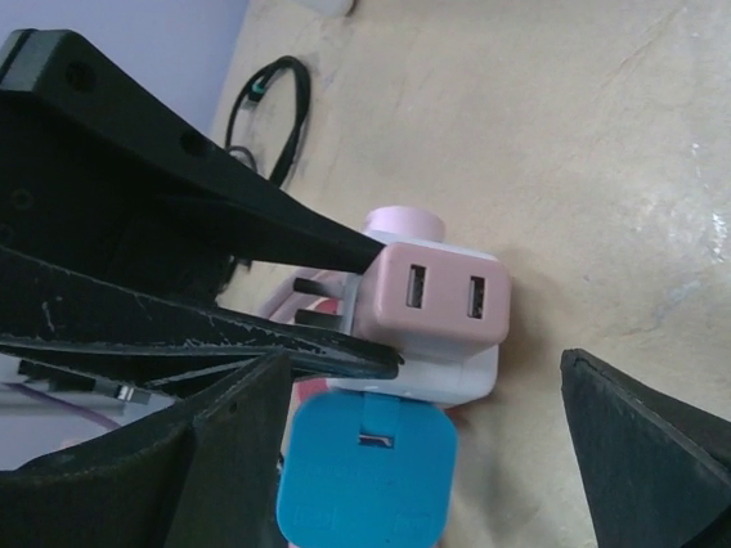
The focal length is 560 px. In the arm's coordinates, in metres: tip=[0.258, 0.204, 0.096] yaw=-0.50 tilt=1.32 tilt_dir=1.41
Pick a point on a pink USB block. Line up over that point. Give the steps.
Pink USB block: at (433, 297)
Spot straight below the gripper: (475, 352)
Offset right in the image: about -0.002 m
Offset up in the image: about 0.015 m
Image right, in the arm's axes = (cos(yaw), sin(yaw)) = (cos(-0.50), sin(-0.50)) = (0.878, -0.479)
Image up, in the arm's axes = (-sin(yaw), cos(yaw)) = (0.479, 0.878)
Move = offset right * image right + offset up * image up = -0.002 * (0.878, -0.479) + 0.015 * (0.479, 0.878) = (0.005, 0.014) m
Target = tip + move = (0.258, 0.204) + (0.005, 0.014) = (0.263, 0.218) m
Length of the move = sqrt(0.005^2 + 0.014^2) = 0.015 m
Lined up before moving (within 0.02 m)? 0.015 < 0.02, so yes
